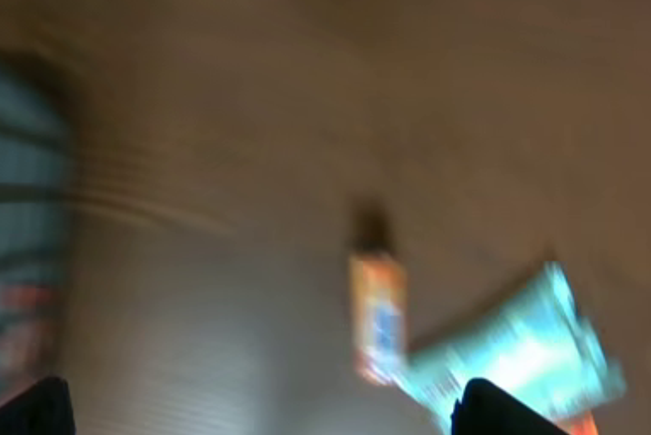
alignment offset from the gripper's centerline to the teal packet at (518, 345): 18.3 centimeters to the right, 17.9 centimeters down.
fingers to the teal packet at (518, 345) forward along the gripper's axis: 23.5 centimeters.
